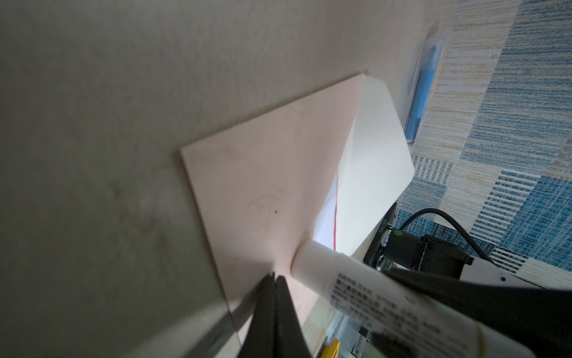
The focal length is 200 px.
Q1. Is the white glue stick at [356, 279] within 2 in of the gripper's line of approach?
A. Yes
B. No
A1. A

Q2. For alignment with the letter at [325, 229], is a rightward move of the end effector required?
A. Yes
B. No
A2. A

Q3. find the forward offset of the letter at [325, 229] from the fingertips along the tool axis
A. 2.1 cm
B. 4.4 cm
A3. B

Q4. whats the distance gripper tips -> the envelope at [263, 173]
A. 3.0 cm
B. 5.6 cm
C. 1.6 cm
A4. B

